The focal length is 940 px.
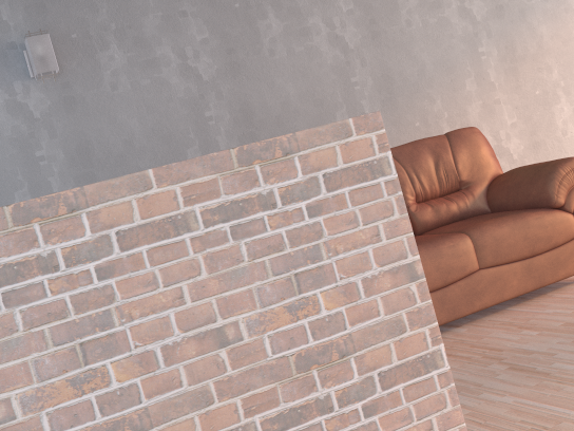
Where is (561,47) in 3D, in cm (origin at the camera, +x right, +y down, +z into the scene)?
(209, -128, 695)

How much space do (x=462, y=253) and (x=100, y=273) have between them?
9.03 ft

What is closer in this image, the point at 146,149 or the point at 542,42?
the point at 146,149

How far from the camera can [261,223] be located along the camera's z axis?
2300 millimetres

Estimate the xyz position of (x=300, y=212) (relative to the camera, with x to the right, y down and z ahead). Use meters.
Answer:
(0.03, -0.01, 2.33)

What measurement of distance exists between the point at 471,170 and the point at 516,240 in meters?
0.85

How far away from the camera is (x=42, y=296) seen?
2134 mm

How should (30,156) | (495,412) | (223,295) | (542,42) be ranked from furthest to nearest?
(542,42) → (30,156) → (495,412) → (223,295)

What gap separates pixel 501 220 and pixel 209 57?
91.2 inches

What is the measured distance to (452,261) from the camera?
458cm

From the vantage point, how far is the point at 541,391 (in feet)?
10.5

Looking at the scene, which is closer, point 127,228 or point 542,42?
point 127,228

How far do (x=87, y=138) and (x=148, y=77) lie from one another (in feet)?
1.77

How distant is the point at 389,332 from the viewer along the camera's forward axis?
7.86 ft

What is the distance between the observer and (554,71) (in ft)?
22.7

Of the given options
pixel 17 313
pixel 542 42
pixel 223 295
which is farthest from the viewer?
pixel 542 42

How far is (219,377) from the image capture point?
225 cm

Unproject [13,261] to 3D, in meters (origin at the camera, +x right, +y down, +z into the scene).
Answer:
(-0.59, 0.10, 2.12)

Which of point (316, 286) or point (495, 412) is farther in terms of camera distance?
point (495, 412)

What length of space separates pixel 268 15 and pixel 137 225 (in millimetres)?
4232

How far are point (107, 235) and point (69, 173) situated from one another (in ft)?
12.1

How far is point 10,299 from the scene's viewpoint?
2.11m

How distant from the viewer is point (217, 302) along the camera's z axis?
2.26m
